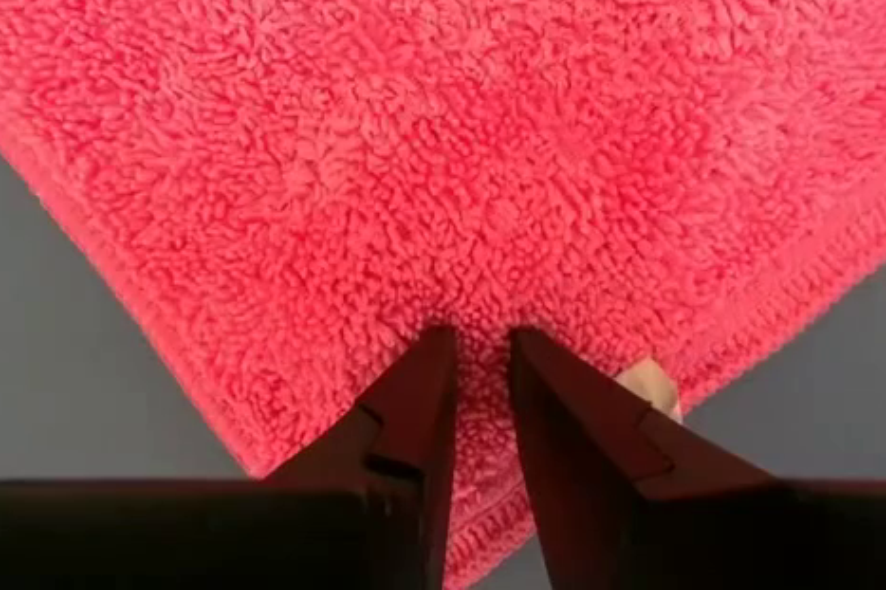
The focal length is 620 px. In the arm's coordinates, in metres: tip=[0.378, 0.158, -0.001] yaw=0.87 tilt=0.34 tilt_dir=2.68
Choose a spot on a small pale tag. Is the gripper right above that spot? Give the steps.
Small pale tag: pixel (649, 372)
Going straight down, the gripper lands at: (481, 355)
Error right in the image ~ 0.026 m
Error up in the image ~ 0.000 m
Image right, in the arm's axes = (cos(yaw), sin(yaw)) = (cos(0.87), sin(0.87)) = (0.645, 0.764)
Image up, in the arm's axes = (-sin(yaw), cos(yaw)) = (-0.764, 0.645)
Move = error right * image right + error up * image up = 0.026 * (0.645, 0.764) + 0.000 * (-0.764, 0.645) = (0.017, 0.020) m
Goal = tip + move = (0.378, 0.158) + (0.017, 0.020) = (0.395, 0.178) m
Length of the move = sqrt(0.017**2 + 0.020**2) = 0.026 m
Lined up (within 0.02 m)? 0.026 >= 0.02, so no
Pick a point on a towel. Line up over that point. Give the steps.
Towel: pixel (598, 124)
Going straight down, the gripper lands at: (481, 355)
Error right in the image ~ 0.018 m
Error up in the image ~ 0.040 m
Image right, in the arm's axes = (cos(yaw), sin(yaw)) = (cos(0.87), sin(0.87)) = (0.645, 0.764)
Image up, in the arm's axes = (-sin(yaw), cos(yaw)) = (-0.764, 0.645)
Move = error right * image right + error up * image up = 0.018 * (0.645, 0.764) + 0.040 * (-0.764, 0.645) = (-0.019, 0.040) m
Goal = tip + move = (0.378, 0.158) + (-0.019, 0.040) = (0.359, 0.198) m
Length of the move = sqrt((-0.019)**2 + 0.040**2) = 0.044 m
Lined up already (within 0.02 m)? 0.044 >= 0.02, so no
